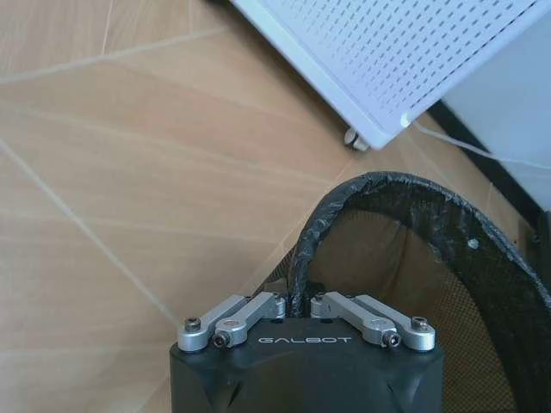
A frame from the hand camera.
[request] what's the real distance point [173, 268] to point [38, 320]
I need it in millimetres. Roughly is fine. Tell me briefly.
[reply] Roughly 146 millimeters.
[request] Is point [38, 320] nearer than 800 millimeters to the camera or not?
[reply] yes
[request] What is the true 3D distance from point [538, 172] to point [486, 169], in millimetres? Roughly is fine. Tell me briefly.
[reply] Around 139 millimeters.
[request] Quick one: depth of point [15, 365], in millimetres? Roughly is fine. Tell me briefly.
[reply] Estimated at 310 millimeters.
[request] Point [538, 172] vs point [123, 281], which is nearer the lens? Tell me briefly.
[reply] Point [123, 281], I think.
